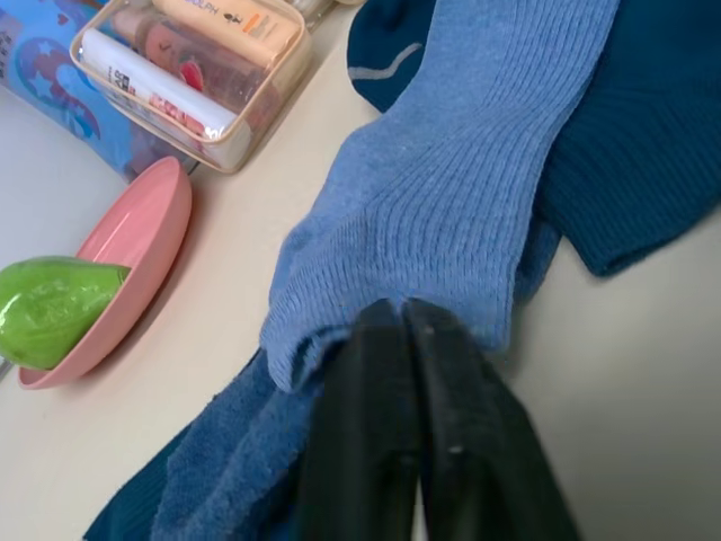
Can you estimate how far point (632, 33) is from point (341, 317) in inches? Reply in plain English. They're about 4.5 inches apart.
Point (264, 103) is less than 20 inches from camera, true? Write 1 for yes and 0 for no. 1
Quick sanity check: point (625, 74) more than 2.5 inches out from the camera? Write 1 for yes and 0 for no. 1
